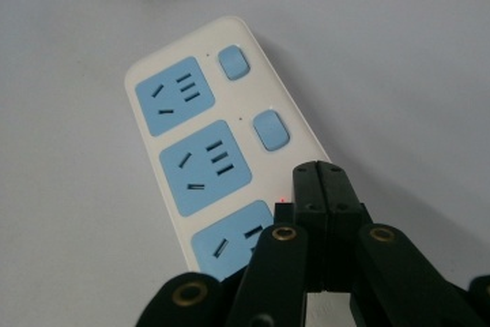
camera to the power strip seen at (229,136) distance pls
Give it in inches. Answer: 5.1 inches.
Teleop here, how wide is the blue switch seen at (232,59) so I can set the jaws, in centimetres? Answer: 1.2 centimetres.
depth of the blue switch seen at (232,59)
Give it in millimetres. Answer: 141 millimetres.
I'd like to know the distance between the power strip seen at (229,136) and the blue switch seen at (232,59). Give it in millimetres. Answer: 40 millimetres.
